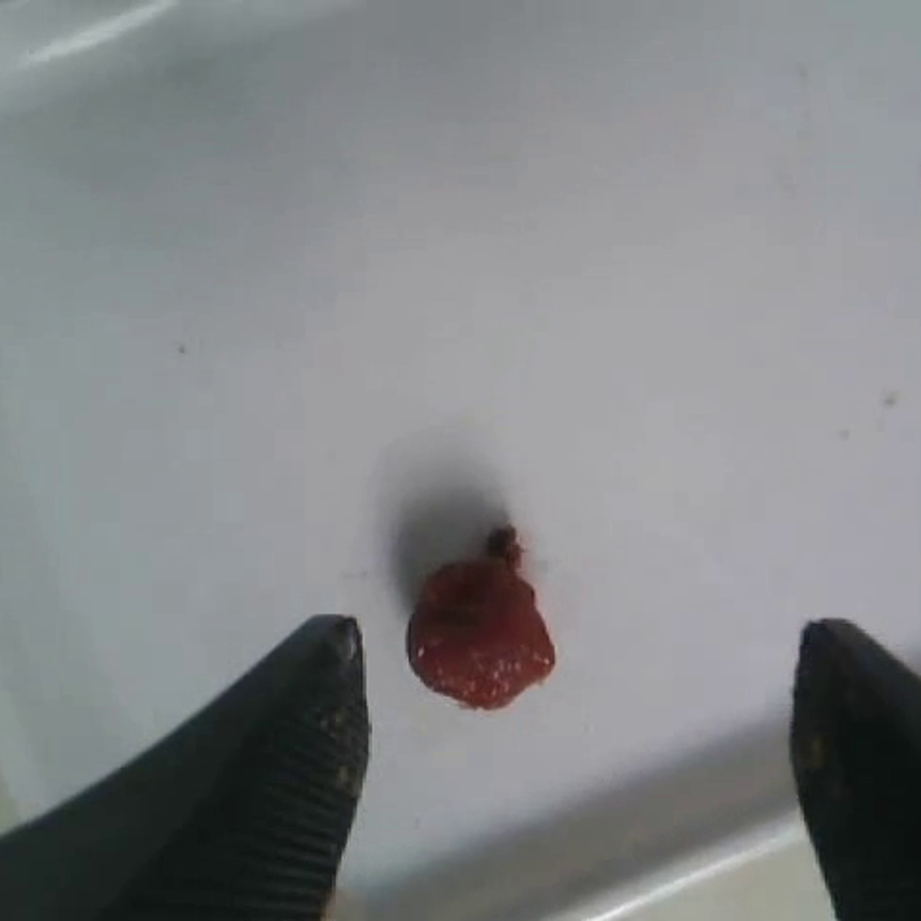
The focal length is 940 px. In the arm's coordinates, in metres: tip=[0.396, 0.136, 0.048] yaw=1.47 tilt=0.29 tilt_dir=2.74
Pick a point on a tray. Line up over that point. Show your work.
Tray: at (348, 283)
Where the gripper would land: (540, 559)
Gap right in the picture ≈ -0.037 m
Gap up in the picture ≈ 0.052 m
Picture right, in the arm's axes = (cos(yaw), sin(yaw)) = (cos(1.47), sin(1.47)) = (0.101, 0.995)
Picture up, in the arm's axes = (-sin(yaw), cos(yaw)) = (-0.995, 0.101)
Move = gap right × picture right + gap up × picture up = -0.037 × (0.101, 0.995) + 0.052 × (-0.995, 0.101) = (-0.055, -0.032) m
Target = tip + move = (0.396, 0.136) + (-0.055, -0.032) = (0.341, 0.104) m
Distance to move = √((-0.055)² + (-0.032)²) = 0.064 m
Lined up before moving (within 0.02 m)? 0.064 ≥ 0.02, so no
